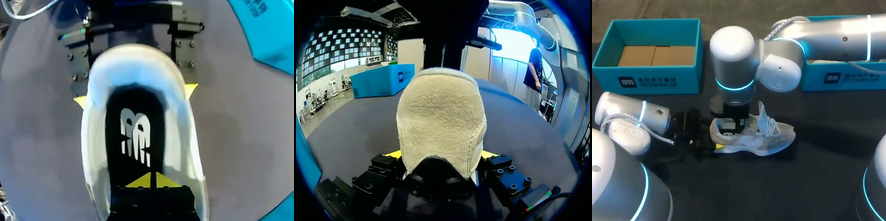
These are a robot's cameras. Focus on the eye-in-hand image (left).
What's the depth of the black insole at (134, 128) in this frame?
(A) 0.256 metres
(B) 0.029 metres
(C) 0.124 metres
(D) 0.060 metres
C
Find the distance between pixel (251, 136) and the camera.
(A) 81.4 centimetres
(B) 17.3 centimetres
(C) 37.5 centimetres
B
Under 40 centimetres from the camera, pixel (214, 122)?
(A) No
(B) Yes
B
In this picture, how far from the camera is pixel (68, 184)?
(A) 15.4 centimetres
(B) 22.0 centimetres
A
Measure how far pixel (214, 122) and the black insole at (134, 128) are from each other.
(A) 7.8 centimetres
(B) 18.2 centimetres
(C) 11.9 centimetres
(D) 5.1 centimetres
C
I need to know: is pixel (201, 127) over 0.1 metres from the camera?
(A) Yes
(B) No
A
